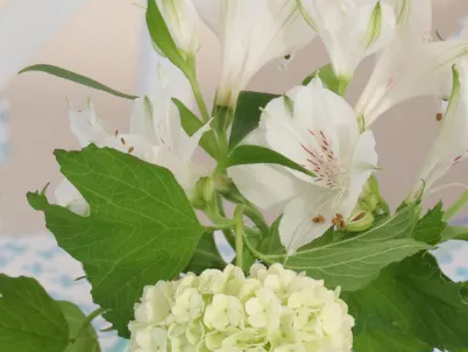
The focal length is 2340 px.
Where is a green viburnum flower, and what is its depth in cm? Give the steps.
Pixel: (241, 343)
Opposite edges: (132, 345), (349, 343)
Size in the image = √((349 − 132)² + (345 − 343)²) = 217 px
Physical size ≈ 7.4 cm
Depth = focal length × physical size / size in the image = 2340 × 7.4 / 217 = 79.8 cm
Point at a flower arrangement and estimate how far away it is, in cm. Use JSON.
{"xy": [269, 227], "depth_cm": 85.1}
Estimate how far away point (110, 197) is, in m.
0.817
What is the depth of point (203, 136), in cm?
85.2
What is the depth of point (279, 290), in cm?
79.5
